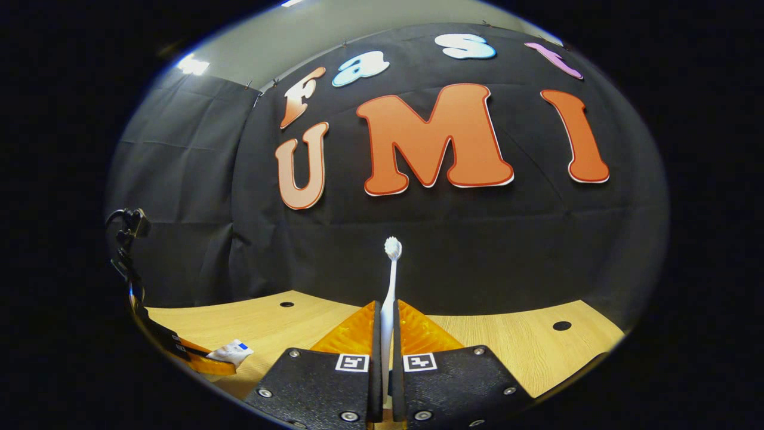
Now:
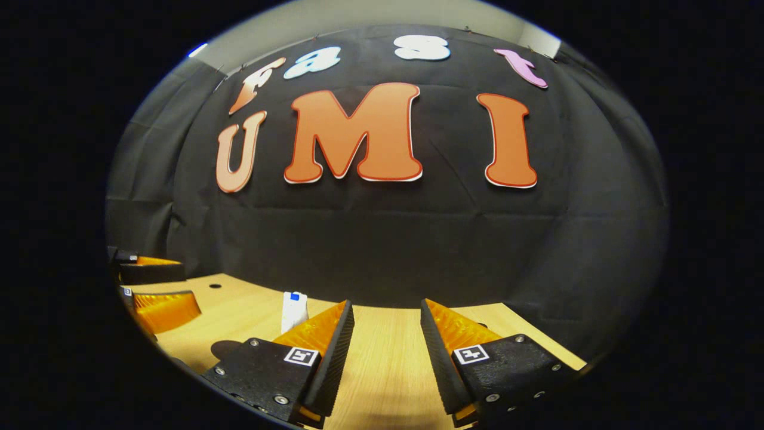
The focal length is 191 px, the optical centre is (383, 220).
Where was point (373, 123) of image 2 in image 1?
[454, 126]
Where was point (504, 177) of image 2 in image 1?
[585, 173]
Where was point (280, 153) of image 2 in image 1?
[354, 165]
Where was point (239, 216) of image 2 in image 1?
[314, 232]
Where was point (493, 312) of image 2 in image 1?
[575, 310]
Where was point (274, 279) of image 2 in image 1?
[357, 295]
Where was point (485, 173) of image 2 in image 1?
[569, 171]
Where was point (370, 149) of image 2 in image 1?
[458, 154]
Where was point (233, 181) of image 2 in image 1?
[303, 198]
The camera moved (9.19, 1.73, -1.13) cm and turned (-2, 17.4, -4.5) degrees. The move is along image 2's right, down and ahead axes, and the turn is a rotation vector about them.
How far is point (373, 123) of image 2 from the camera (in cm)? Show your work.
Match in image 1: (454, 126)
Lens distortion: too large to triangulate
Depth by eye ≈ 42.0 cm
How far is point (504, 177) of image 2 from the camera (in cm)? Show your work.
Match in image 1: (585, 173)
Lens distortion: too large to triangulate
Depth by eye ≈ 37.9 cm
